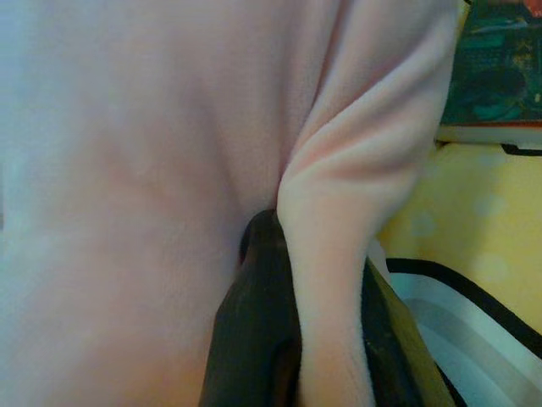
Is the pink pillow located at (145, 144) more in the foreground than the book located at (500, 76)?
yes
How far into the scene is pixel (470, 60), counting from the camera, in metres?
About 0.200m.
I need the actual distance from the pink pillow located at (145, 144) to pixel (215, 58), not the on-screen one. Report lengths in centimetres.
Straight line: 2.7cm.
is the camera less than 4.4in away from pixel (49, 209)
yes
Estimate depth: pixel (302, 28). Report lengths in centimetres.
Its depth is about 8.0cm.
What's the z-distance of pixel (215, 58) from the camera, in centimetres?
Looks like 7.9cm.
